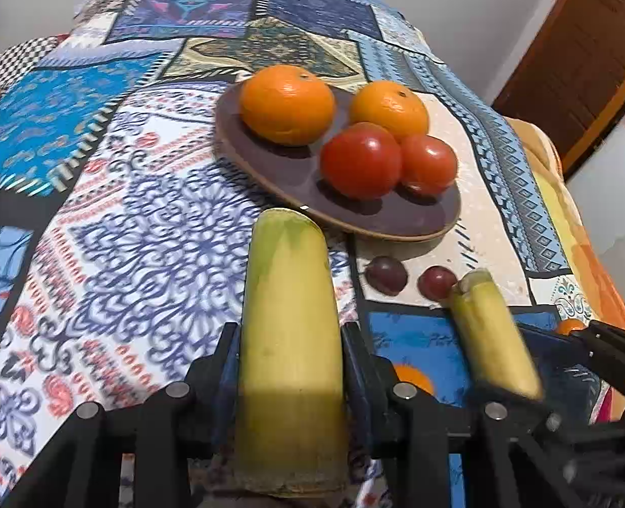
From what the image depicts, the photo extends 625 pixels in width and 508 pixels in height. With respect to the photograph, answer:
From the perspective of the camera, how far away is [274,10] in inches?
13.53

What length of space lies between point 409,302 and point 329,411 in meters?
0.097

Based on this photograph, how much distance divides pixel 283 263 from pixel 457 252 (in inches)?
5.76

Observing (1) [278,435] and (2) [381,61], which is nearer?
(1) [278,435]

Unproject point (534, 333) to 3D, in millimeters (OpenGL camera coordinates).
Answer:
(136, -48, -150)

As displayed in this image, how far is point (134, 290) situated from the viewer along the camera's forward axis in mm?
121

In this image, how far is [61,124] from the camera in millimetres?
166

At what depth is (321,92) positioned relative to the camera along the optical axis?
0.185m

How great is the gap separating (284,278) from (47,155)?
184mm

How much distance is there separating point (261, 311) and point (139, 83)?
0.270 metres

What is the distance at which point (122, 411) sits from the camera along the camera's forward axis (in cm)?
6.6

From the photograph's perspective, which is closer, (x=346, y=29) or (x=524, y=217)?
(x=524, y=217)

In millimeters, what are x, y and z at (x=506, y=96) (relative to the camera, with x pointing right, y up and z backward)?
(1402, 1110, -1692)

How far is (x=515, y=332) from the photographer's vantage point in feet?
0.463

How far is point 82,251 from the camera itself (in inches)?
4.78

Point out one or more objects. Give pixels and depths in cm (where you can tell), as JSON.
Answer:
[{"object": "patterned cloth", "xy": [65, 240], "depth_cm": 12.0}, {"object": "brown plate", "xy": [272, 170]}]

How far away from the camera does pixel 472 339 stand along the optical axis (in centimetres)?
14.5
